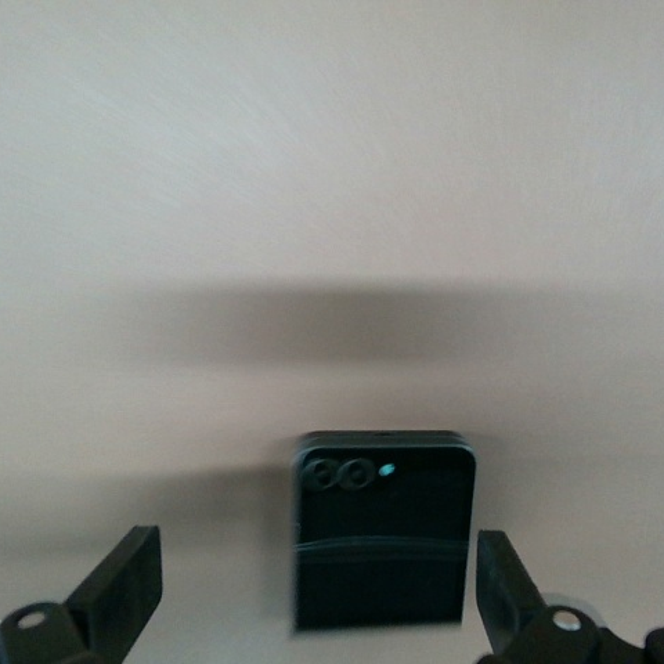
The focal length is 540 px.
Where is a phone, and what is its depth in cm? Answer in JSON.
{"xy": [382, 497], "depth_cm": 20.8}
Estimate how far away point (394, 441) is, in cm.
20.8
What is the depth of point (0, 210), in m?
0.182
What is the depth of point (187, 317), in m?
0.198
